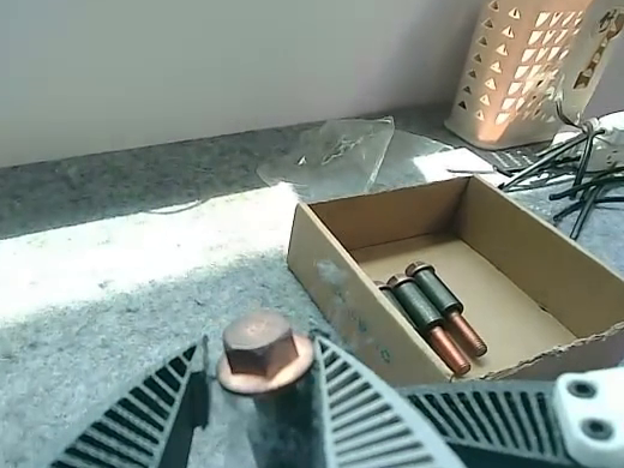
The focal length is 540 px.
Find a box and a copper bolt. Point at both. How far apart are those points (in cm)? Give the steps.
Box: pixel (543, 301), depth: about 35.5 cm
Copper bolt: pixel (268, 358), depth: about 10.6 cm
Gap across the image: about 19.2 cm
Depth gap = 35.5 - 10.6 = 24.9 cm
Distance = sqrt(gap across the image^2 + depth gap^2) = sqrt(19.2^2 + 24.9^2) = 31.4 cm
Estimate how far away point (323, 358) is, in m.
0.110
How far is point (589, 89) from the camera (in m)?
0.525
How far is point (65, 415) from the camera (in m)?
0.266
